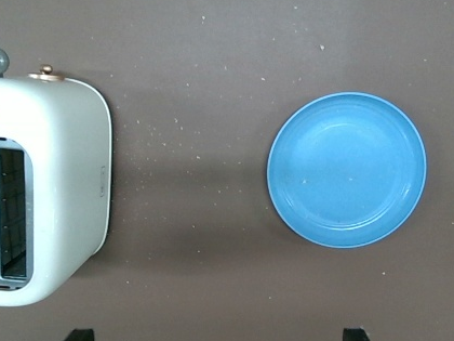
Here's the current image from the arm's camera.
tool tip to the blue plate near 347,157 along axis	37.8 cm
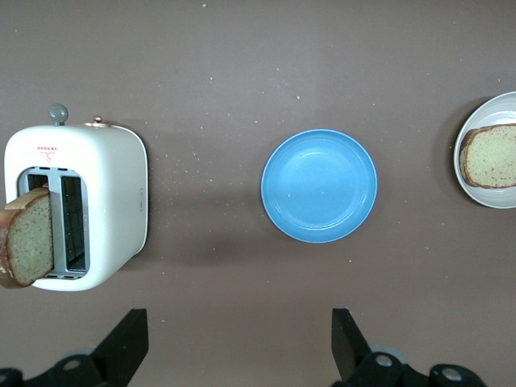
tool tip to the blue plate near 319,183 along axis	39.3 cm
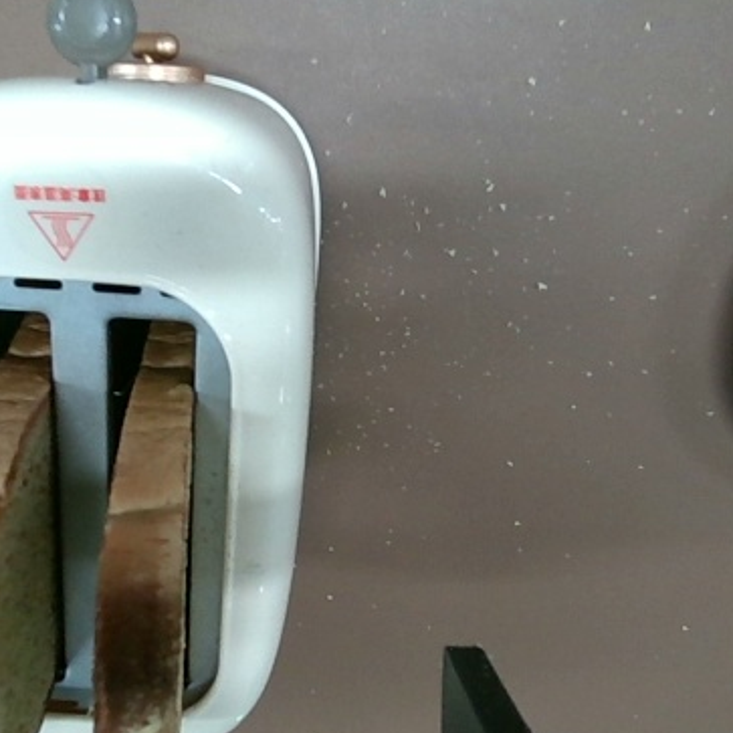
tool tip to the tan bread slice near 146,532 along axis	1.1 cm
